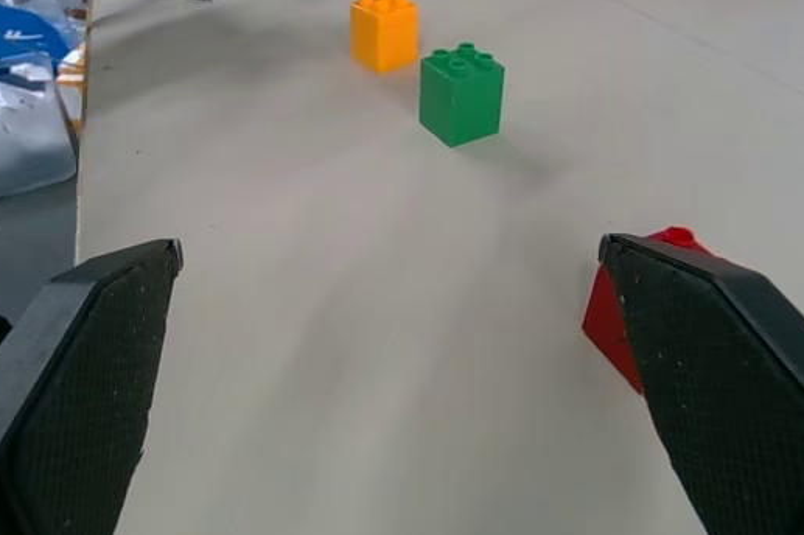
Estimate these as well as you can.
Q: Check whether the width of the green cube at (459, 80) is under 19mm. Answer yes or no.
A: no
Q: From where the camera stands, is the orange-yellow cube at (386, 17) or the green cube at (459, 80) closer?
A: the green cube
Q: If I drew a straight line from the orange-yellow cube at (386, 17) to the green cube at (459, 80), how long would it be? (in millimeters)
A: 93mm
